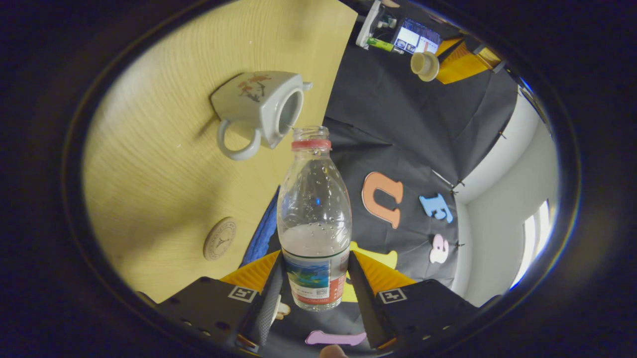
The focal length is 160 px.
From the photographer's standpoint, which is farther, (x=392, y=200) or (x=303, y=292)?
(x=392, y=200)

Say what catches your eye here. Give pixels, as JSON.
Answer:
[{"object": "wooden table", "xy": [149, 174]}, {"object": "water bottle", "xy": [313, 219]}, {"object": "small lid", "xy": [424, 65]}, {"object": "open teapot", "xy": [259, 107]}]

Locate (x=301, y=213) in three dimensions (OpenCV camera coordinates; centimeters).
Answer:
(-1.2, 2.3, 10.3)

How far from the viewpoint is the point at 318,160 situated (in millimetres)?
109

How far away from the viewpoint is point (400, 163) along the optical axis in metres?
1.040

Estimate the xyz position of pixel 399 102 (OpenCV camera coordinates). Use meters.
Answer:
(0.534, -0.603, 0.833)

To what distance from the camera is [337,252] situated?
105 mm

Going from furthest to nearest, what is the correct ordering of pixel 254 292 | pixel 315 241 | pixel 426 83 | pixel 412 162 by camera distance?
pixel 412 162
pixel 426 83
pixel 315 241
pixel 254 292

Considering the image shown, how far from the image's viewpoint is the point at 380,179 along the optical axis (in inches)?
34.38

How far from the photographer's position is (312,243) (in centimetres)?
10.1

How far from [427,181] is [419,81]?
2.894ft

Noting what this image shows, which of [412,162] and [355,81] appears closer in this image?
[355,81]

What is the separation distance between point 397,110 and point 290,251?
3.685ft

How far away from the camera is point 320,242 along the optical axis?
0.102 meters

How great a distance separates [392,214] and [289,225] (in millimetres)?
814

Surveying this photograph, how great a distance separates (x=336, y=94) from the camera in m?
0.870

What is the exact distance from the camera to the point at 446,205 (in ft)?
3.408

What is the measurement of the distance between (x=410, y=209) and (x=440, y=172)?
2.310ft
